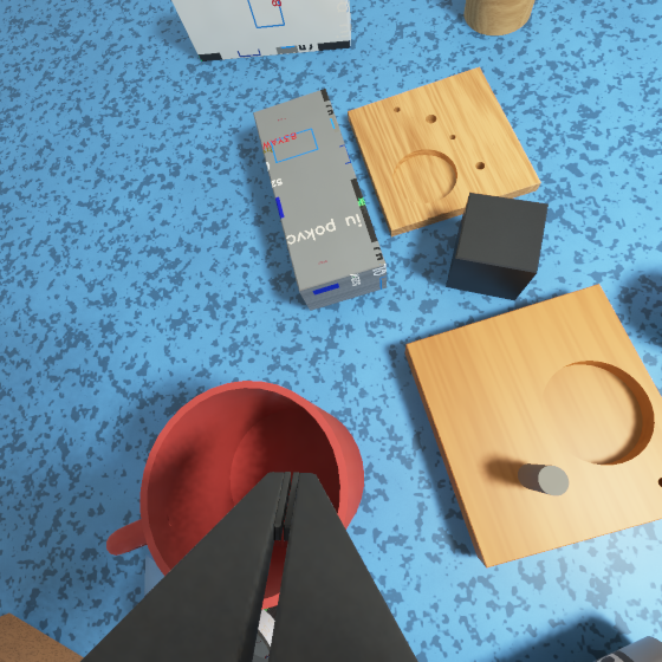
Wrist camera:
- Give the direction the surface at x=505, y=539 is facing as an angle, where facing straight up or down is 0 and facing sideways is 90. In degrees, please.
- about 0 deg
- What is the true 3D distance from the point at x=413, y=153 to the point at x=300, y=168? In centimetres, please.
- about 8 cm
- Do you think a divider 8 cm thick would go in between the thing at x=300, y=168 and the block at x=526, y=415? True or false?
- false
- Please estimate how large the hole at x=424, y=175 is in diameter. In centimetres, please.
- about 4 cm
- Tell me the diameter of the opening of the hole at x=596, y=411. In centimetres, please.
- about 5 cm
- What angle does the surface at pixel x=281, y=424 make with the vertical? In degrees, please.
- about 90 deg
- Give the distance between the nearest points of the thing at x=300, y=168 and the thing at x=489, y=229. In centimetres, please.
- about 4 cm
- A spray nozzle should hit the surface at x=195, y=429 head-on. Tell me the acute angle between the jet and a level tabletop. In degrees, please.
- about 0 deg
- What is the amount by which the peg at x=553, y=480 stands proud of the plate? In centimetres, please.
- about 3 cm
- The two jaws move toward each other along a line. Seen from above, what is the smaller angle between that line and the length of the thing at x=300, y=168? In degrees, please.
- about 73 deg
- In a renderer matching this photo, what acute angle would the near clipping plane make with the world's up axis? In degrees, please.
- about 72 deg
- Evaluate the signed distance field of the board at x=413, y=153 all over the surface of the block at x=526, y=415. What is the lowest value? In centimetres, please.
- about 8 cm
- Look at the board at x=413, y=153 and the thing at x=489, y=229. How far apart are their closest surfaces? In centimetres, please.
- about 1 cm
